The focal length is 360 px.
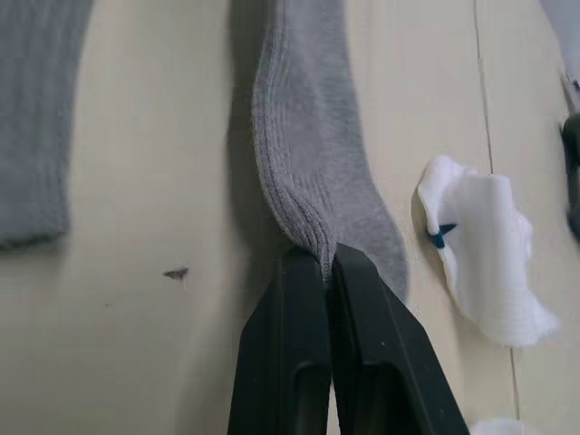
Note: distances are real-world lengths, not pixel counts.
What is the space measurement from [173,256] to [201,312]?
17mm

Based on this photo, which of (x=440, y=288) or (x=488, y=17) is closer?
(x=440, y=288)

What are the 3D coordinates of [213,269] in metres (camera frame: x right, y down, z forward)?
(-0.021, 0.015, 0.100)

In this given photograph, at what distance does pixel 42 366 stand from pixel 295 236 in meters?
0.06

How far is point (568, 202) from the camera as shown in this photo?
0.41m

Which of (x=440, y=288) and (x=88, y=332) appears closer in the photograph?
(x=88, y=332)

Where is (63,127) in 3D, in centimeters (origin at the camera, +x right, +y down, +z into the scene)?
(-5.3, -2.1, 8.2)

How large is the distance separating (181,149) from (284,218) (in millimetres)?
36

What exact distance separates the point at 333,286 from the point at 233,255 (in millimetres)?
38

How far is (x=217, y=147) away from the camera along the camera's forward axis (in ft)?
0.35

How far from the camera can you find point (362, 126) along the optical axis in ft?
0.54

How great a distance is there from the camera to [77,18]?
0.296ft

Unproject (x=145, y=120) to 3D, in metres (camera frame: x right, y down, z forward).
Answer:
(-0.040, -0.027, 0.098)

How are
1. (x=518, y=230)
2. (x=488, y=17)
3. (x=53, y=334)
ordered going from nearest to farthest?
(x=53, y=334)
(x=518, y=230)
(x=488, y=17)

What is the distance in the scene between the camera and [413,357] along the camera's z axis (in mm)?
61

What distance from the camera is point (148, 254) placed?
0.09 meters

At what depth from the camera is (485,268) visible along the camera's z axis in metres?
0.18

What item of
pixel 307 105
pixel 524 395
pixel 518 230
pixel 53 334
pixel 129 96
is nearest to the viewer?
pixel 53 334

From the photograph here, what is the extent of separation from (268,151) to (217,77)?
0.109 ft

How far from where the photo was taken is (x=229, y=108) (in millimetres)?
113

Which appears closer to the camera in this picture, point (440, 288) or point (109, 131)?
point (109, 131)

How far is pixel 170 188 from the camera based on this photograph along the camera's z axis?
98 mm

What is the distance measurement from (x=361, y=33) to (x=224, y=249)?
0.15 metres
